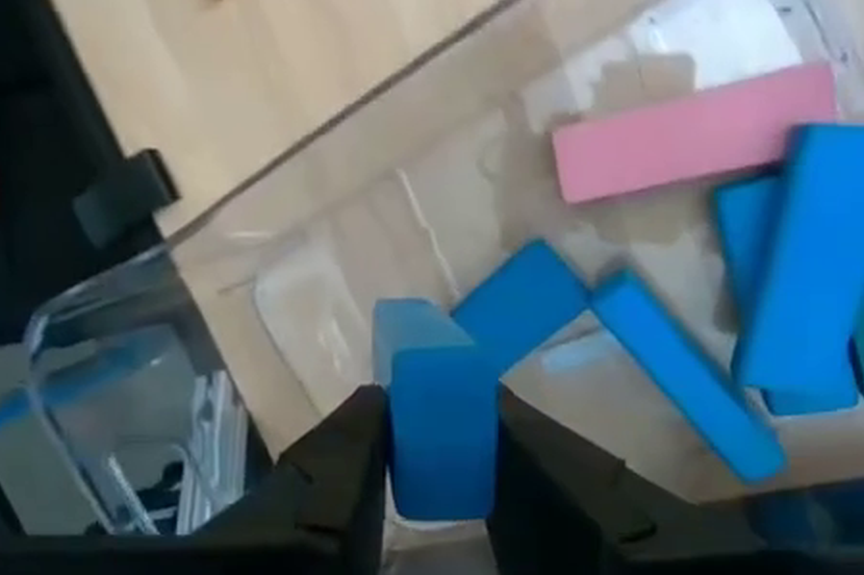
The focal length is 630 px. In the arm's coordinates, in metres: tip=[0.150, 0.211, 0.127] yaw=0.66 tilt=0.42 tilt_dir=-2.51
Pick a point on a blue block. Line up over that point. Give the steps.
Blue block: pixel (437, 427)
Where the gripper would land: (442, 405)
Error right in the image ~ 0.006 m
Error up in the image ~ 0.008 m (as if seen from straight overhead; perspective puts the point's pixel below the landing spot)
Image right, in the arm's axes = (cos(yaw), sin(yaw)) = (cos(0.66), sin(0.66)) = (0.790, 0.613)
Image up, in the arm's axes = (-sin(yaw), cos(yaw)) = (-0.613, 0.790)
Move = error right * image right + error up * image up = 0.006 * (0.790, 0.613) + 0.008 * (-0.613, 0.790) = (0.000, 0.010) m
Target = tip + move = (0.150, 0.211) + (0.000, 0.010) = (0.150, 0.221) m
Length of the move = sqrt(0.000**2 + 0.010**2) = 0.010 m
Lined up before the move (within 0.02 m)? 0.010 < 0.02, so yes
